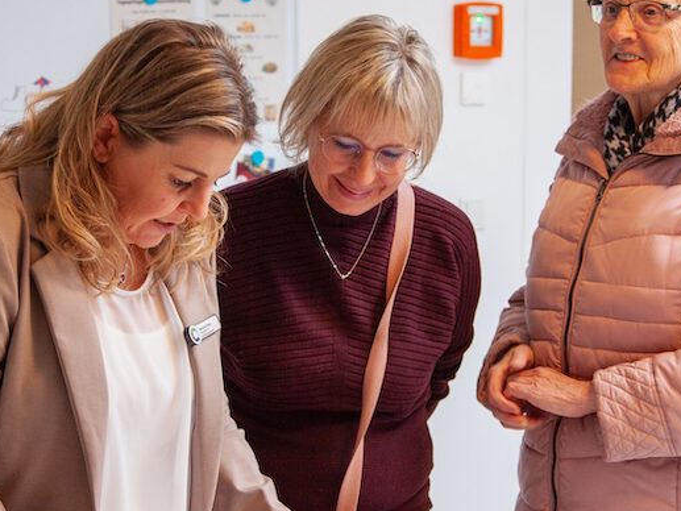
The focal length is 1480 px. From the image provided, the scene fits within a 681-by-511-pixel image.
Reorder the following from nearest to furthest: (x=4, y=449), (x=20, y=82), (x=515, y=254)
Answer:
(x=4, y=449), (x=20, y=82), (x=515, y=254)

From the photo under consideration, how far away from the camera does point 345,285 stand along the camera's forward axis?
89.1 inches

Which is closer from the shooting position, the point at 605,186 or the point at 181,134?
the point at 181,134

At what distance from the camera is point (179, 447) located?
1.76 m

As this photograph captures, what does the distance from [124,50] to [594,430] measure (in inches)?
37.9

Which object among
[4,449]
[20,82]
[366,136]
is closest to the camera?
[4,449]

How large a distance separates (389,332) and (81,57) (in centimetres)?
153

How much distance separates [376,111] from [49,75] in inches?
62.2

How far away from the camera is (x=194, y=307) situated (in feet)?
5.91

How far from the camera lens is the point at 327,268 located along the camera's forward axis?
2265 mm

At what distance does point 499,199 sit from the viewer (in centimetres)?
407

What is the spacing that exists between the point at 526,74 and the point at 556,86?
0.11m

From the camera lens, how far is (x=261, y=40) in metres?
3.76

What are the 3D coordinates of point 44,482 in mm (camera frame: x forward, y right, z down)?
(1640, -327, 251)

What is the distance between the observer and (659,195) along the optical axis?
7.12 feet

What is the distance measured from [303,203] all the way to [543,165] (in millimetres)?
1940

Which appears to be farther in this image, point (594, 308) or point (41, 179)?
point (594, 308)

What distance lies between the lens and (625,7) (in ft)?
7.23

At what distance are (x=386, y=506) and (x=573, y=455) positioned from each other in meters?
0.30

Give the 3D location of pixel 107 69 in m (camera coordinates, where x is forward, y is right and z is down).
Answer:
(1.66, -0.26, -0.21)

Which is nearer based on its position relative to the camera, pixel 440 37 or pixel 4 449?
pixel 4 449

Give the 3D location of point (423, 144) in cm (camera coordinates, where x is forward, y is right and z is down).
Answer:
(218, 12, -16)

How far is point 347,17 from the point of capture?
386 centimetres
